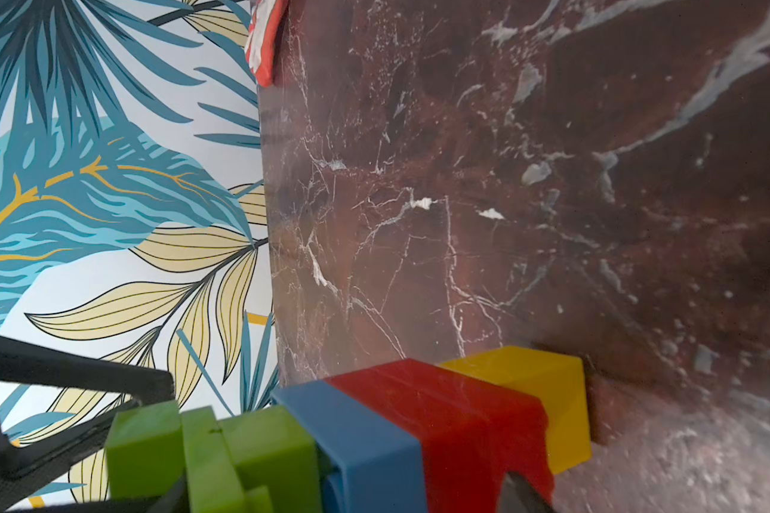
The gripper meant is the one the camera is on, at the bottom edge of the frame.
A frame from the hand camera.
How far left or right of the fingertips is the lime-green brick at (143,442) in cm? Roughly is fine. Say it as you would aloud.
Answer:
six centimetres to the left
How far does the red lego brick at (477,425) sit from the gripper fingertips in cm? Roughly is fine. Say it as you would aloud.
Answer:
three centimetres
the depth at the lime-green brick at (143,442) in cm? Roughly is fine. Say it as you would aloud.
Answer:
eleven centimetres
